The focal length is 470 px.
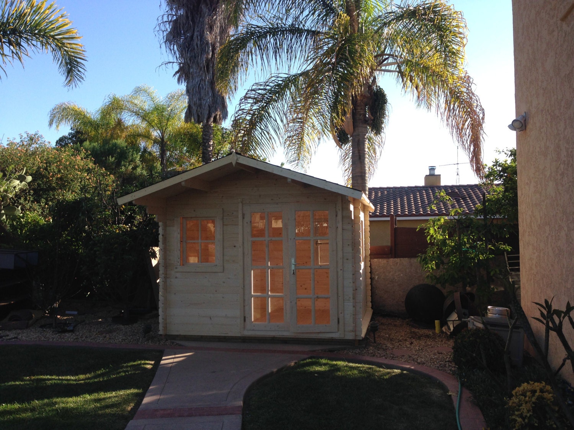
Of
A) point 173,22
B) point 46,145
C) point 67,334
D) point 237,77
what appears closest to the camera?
point 67,334

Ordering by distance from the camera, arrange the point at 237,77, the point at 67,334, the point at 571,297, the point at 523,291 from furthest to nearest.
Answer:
the point at 237,77 → the point at 67,334 → the point at 523,291 → the point at 571,297

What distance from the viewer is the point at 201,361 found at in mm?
6527

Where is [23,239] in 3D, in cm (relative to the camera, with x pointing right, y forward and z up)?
(-567, 1022, -52)

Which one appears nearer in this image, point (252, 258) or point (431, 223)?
point (252, 258)

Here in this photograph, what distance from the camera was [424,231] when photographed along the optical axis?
11.9 m

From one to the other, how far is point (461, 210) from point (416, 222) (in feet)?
28.3

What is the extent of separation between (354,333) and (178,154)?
60.4 ft

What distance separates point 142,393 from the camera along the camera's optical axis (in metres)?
5.15

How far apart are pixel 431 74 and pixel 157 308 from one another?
7340 mm

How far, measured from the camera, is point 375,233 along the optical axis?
19.4 meters

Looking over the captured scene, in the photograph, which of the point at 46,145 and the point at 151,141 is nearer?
the point at 46,145

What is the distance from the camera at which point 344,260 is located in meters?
7.30

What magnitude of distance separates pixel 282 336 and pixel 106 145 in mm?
19912

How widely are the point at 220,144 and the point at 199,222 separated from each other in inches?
582

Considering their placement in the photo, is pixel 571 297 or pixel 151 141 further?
pixel 151 141

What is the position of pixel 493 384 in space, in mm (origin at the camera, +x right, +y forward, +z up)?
(2103, 4844, -1730)

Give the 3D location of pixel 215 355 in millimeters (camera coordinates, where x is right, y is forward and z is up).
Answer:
(-1024, 6809, -2014)

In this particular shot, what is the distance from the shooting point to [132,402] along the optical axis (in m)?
4.86

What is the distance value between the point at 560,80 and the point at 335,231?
3639 mm

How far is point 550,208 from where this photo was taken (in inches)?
203

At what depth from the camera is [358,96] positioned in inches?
382

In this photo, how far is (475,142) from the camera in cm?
891
